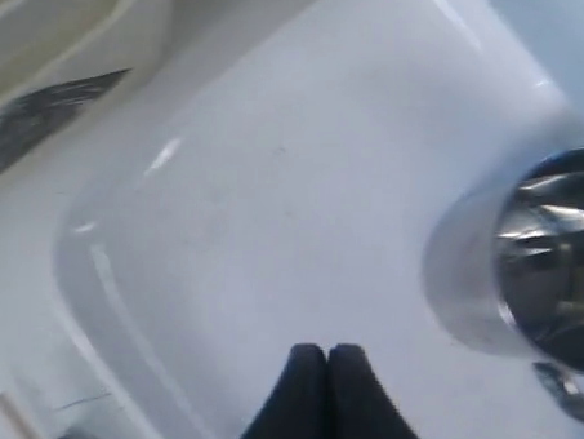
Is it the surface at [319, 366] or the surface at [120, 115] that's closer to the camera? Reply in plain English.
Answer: Of the surface at [319, 366] and the surface at [120, 115], the lower depth value goes to the surface at [319, 366].
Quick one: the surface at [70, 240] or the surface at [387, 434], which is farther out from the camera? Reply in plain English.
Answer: Between the surface at [387, 434] and the surface at [70, 240], the greater distance from the camera belongs to the surface at [70, 240].
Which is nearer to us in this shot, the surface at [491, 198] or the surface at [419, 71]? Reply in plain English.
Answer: Out of the surface at [491, 198] and the surface at [419, 71], closest to the camera is the surface at [491, 198].
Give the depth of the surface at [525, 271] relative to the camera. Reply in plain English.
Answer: From the viewpoint of this photo, the surface at [525, 271] is 0.285 m away.
